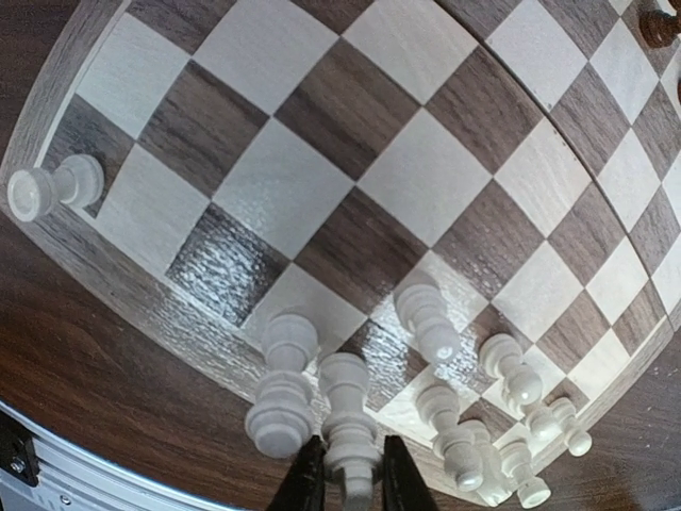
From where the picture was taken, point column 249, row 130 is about 0.093 m away.
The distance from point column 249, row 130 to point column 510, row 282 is 0.096 m.
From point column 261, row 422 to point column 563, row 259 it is 0.111 m.
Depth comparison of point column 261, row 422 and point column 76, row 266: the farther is point column 76, row 266.
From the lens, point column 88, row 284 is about 0.104 m away.
